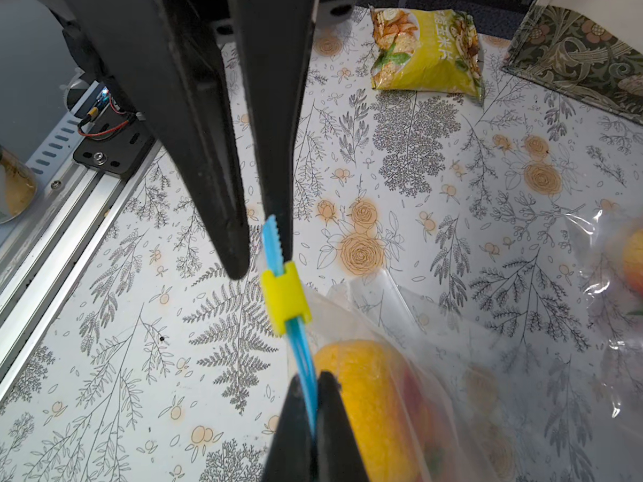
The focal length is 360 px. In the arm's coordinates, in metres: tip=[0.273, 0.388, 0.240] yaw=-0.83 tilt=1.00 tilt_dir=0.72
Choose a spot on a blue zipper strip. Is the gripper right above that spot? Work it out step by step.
Blue zipper strip: pixel (304, 360)
Going straight down, the gripper lands at: (300, 411)
Gap right in the picture ~ -0.002 m
Gap up in the picture ~ 0.006 m
Picture right, in the arm's axes = (cos(yaw), sin(yaw)) = (cos(-0.83), sin(-0.83)) = (0.675, -0.738)
Picture up, in the arm's axes = (-sin(yaw), cos(yaw)) = (0.738, 0.675)
Move = gap right * picture right + gap up * picture up = -0.002 * (0.675, -0.738) + 0.006 * (0.738, 0.675) = (0.003, 0.006) m
New position = tip + move = (0.273, 0.388) + (0.003, 0.006) = (0.276, 0.394) m
Length of the move = sqrt(0.003**2 + 0.006**2) = 0.007 m
Lined up (within 0.02 m)? 0.007 < 0.02, so yes
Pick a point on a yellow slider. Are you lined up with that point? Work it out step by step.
Yellow slider: pixel (285, 298)
Going straight down, the gripper lands at: (300, 411)
Gap right in the picture ~ -0.007 m
Gap up in the picture ~ 0.019 m
Picture right, in the arm's axes = (cos(yaw), sin(yaw)) = (cos(-0.83), sin(-0.83)) = (0.675, -0.738)
Picture up, in the arm's axes = (-sin(yaw), cos(yaw)) = (0.738, 0.675)
Move = gap right * picture right + gap up * picture up = -0.007 * (0.675, -0.738) + 0.019 * (0.738, 0.675) = (0.009, 0.018) m
New position = tip + move = (0.273, 0.388) + (0.009, 0.018) = (0.282, 0.406) m
Length of the move = sqrt(0.009**2 + 0.018**2) = 0.02012 m
Lined up (within 0.02 m)? 0.02012 >= 0.02, so no
